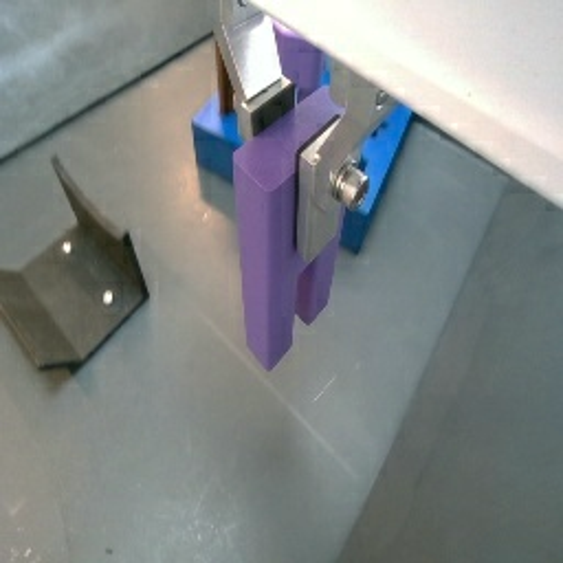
pixel (67, 126) vs the bar at (278, 256) farther	Pixel (67, 126)
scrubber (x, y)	Not visible
